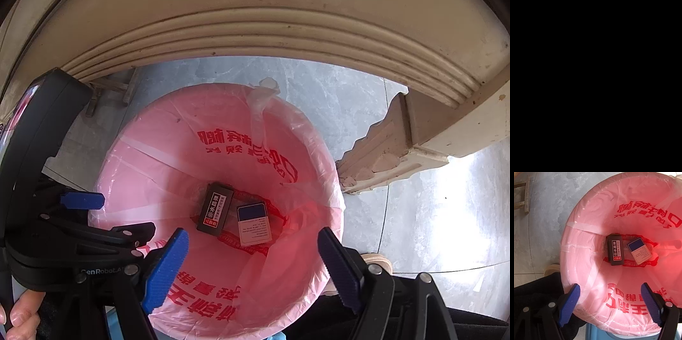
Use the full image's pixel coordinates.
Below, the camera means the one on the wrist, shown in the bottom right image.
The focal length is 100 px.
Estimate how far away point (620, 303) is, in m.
0.19
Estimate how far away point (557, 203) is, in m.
0.34
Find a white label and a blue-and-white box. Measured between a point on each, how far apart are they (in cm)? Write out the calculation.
White label: at (616, 249), depth ≈ 33.2 cm
Blue-and-white box: at (639, 251), depth ≈ 34.1 cm
Difference across the image ≈ 8.4 cm
Depth difference = 34.1 − 33.2 = 0.9 cm
Total distance = √(difference across the image² + depth difference²) = √(8.4² + 0.9²) = 8.4 cm
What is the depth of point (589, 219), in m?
0.12
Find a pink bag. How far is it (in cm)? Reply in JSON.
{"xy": [587, 223], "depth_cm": 12.4}
